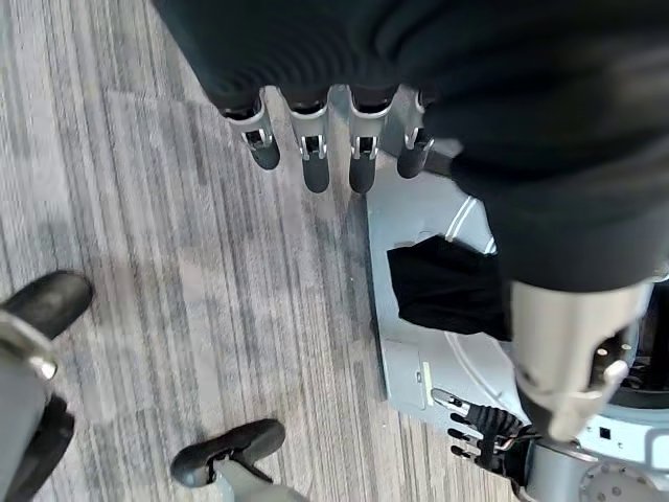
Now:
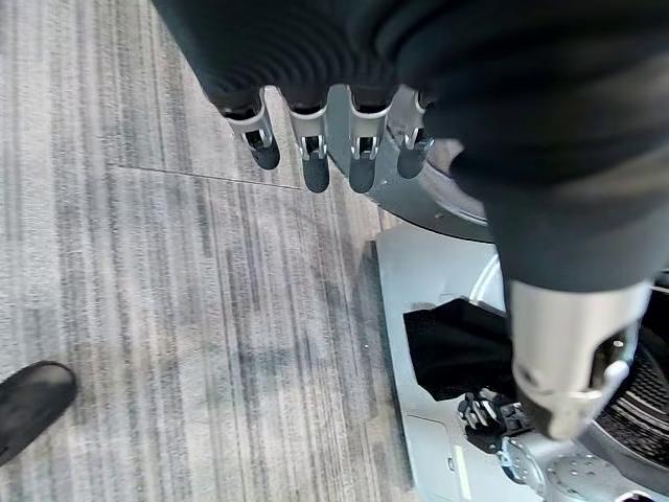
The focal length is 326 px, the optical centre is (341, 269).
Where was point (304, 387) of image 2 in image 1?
[294, 310]
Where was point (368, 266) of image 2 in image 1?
[356, 205]
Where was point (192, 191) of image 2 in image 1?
[185, 119]
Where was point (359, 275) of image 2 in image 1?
[347, 213]
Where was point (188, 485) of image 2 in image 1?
[194, 381]
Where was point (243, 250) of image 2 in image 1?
[236, 181]
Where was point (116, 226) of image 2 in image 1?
[115, 149]
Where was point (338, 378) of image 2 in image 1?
[325, 304]
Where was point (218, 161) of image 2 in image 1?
hidden
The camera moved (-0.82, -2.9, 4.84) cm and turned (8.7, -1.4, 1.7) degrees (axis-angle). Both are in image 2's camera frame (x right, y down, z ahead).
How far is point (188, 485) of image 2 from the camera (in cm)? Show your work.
Same point in image 1: (194, 381)
Lens distortion: small
Without the rotation = (194, 381) rotated by (-8.7, 1.4, -1.7) degrees = (198, 443)
Disparity in y = 443 − 485 = -42 px
Pixels from centre = 443 − 269 = 174 px
Depth = (focal length × move down − pixels from centre × move ahead) ÷ disparity = (326 × (-2.9) − 174 × 4.84) ÷ (-42) = (-945.4 − 842.16) ÷ (-42) = -1787.56 ÷ (-42) = 42.6 cm
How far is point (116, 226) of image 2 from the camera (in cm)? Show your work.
Same point in image 1: (115, 149)
Lens distortion: small
Without the rotation = (115, 149) rotated by (-8.7, 1.4, -1.7) degrees = (133, 210)
Disparity in x = 133 − 116 = 17 px
Pixels from centre = 133 − 341 = -208 px
Depth = (focal length × move right − pixels from centre × move ahead) ÷ disparity = (326 × (-0.82) − (-208) × 4.84) ÷ 17 = (-267.32 − (-1006.72)) ÷ 17 = 739.4 ÷ 17 = 43.5 cm
